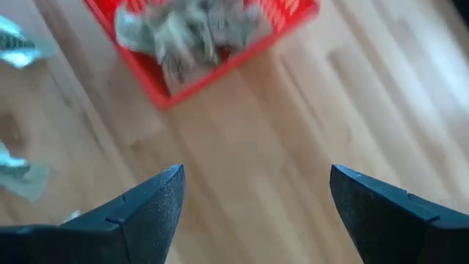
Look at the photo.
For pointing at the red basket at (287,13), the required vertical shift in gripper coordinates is up.
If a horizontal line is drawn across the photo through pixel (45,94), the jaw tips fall below it.
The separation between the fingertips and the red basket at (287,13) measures 164 mm.
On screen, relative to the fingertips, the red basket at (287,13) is higher.
